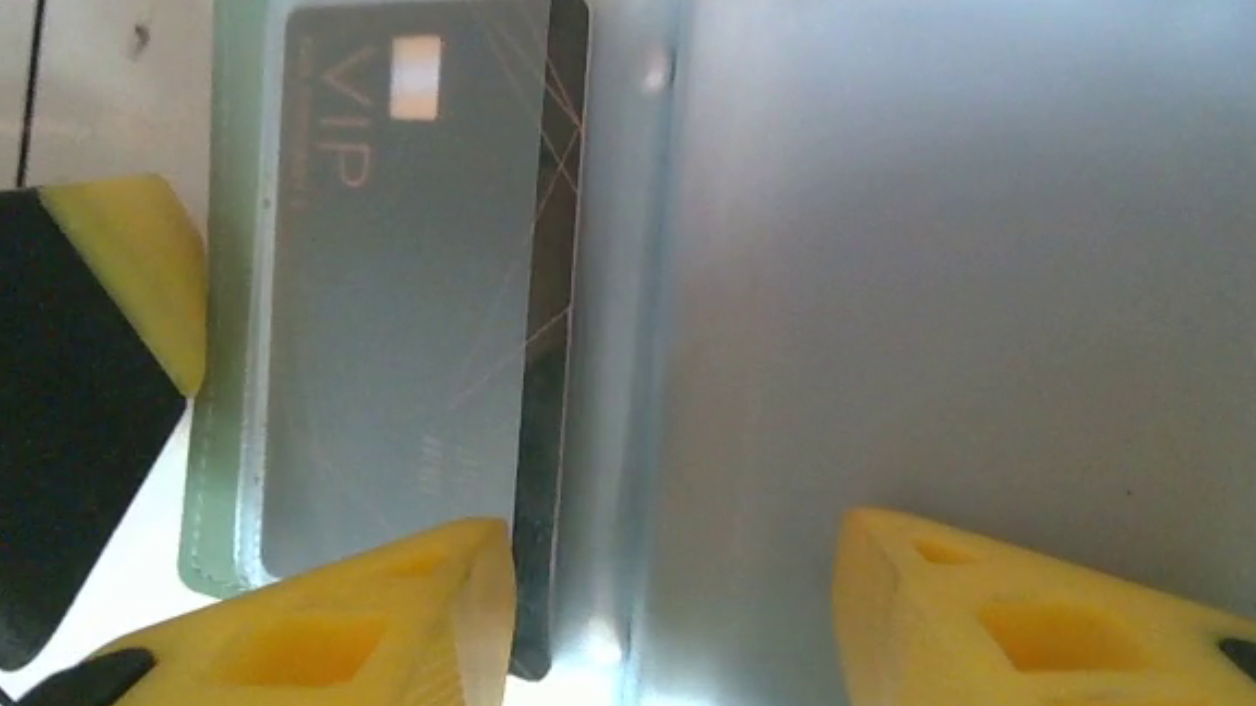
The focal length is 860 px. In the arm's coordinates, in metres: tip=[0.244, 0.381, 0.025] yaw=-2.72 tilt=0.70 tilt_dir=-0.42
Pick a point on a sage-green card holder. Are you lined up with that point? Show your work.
Sage-green card holder: pixel (986, 234)
Going straight down, the gripper lands at: (721, 532)
Gap right in the image ≈ 0.031 m
Gap up in the image ≈ 0.035 m
Image right, in the arm's axes = (cos(yaw), sin(yaw)) = (cos(-2.72), sin(-2.72)) = (-0.912, -0.409)
Image up, in the arm's axes = (-sin(yaw), cos(yaw)) = (0.409, -0.912)
Move = gap right × image right + gap up × image up = 0.031 × (-0.912, -0.409) + 0.035 × (0.409, -0.912) = (-0.014, -0.045) m
Goal = tip + move = (0.244, 0.381) + (-0.014, -0.045) = (0.230, 0.336) m
Length of the move = √((-0.014)² + (-0.045)²) = 0.047 m
Lined up (within 0.02 m)? 0.047 ≥ 0.02, so no
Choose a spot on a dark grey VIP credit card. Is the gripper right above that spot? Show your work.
Dark grey VIP credit card: pixel (408, 299)
Going straight down, the gripper lands at: (721, 532)
Gap right in the image ≈ -0.047 m
Gap up in the image ≈ 0.029 m
Image right, in the arm's axes = (cos(yaw), sin(yaw)) = (cos(-2.72), sin(-2.72)) = (-0.912, -0.409)
Image up, in the arm's axes = (-sin(yaw), cos(yaw)) = (0.409, -0.912)
Move = gap right × image right + gap up × image up = -0.047 × (-0.912, -0.409) + 0.029 × (0.409, -0.912) = (0.055, -0.007) m
Goal = tip + move = (0.244, 0.381) + (0.055, -0.007) = (0.299, 0.374) m
Length of the move = √(0.055² + (-0.007)²) = 0.055 m
Lined up (within 0.02 m)? 0.055 ≥ 0.02, so no
